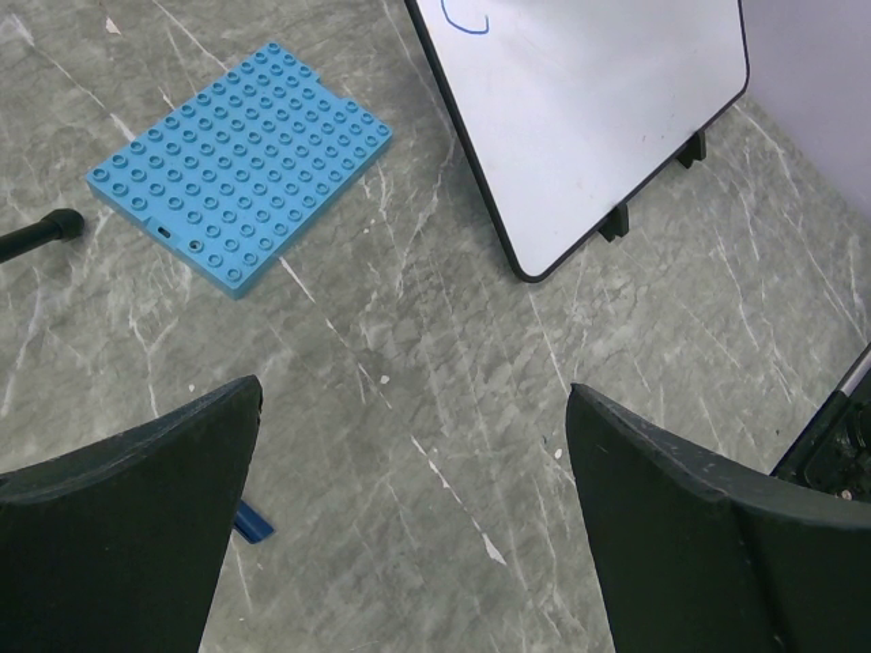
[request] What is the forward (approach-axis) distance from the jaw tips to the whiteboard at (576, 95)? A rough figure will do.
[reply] approx. 32 centimeters
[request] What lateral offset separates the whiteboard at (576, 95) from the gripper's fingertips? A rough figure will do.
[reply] right by 11 centimeters
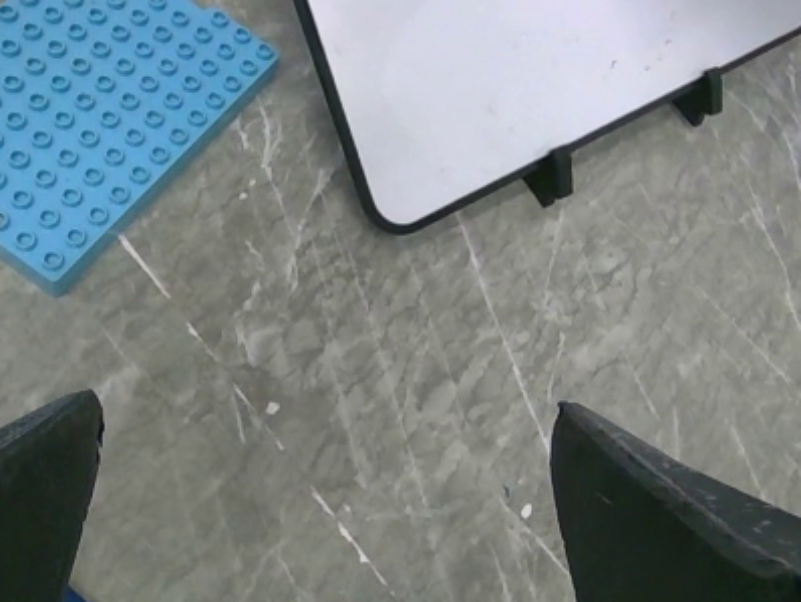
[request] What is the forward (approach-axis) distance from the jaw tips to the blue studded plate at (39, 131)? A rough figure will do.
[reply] approx. 24 centimeters
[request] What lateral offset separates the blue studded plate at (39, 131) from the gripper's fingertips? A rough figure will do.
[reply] left by 15 centimeters
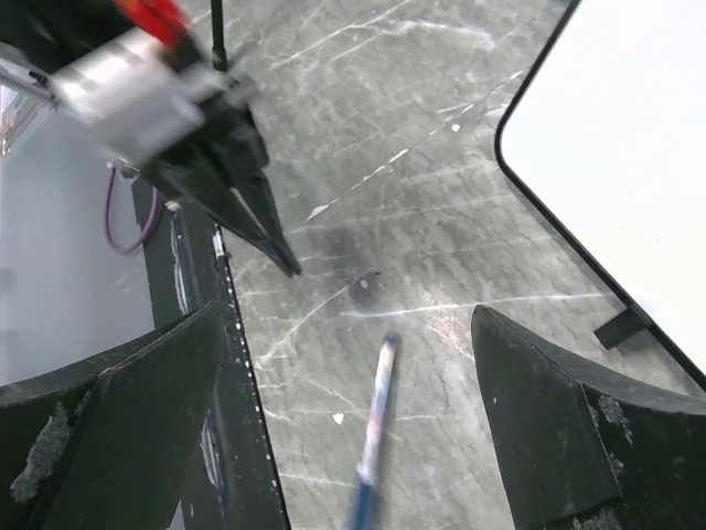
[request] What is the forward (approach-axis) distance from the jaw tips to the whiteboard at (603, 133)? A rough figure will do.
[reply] approx. 12 centimeters
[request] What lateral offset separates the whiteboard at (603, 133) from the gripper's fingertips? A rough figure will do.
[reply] right by 13 centimeters
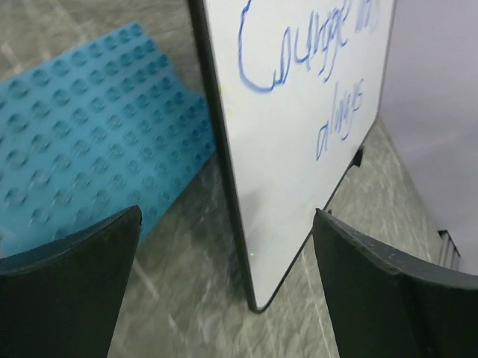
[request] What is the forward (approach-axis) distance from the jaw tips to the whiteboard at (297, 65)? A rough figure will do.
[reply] approx. 10 centimeters
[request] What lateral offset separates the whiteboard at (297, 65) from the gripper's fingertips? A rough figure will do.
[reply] right by 4 centimeters
